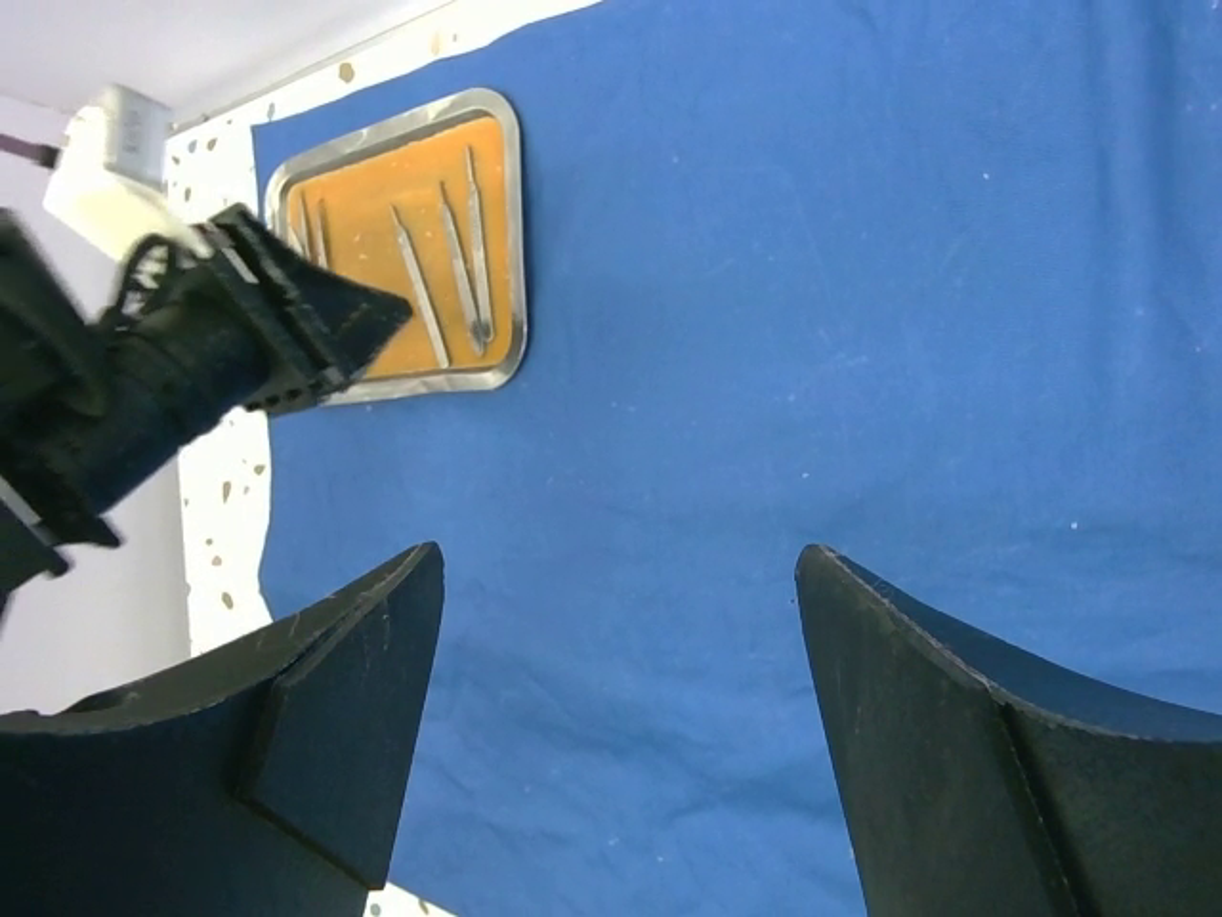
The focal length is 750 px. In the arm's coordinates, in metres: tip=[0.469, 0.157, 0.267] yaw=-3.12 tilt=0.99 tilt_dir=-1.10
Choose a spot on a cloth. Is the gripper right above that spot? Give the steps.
Cloth: at (875, 266)
Where the gripper would land: (907, 501)
Gap right in the picture ~ -0.015 m
Gap up in the picture ~ 0.111 m
Picture right, in the arm's axes = (cos(yaw), sin(yaw)) = (cos(-3.12), sin(-3.12)) = (-1.000, -0.022)
Picture up, in the arm's axes = (-sin(yaw), cos(yaw)) = (0.022, -1.000)
Move = gap right * picture right + gap up * picture up = -0.015 * (-1.000, -0.022) + 0.111 * (0.022, -1.000) = (0.017, -0.111) m
New position = tip + move = (0.469, 0.157) + (0.017, -0.111) = (0.486, 0.046) m
Distance to move = sqrt(0.017**2 + (-0.111)**2) = 0.112 m
Lined up (within 0.02 m)? 0.112 >= 0.02, so no
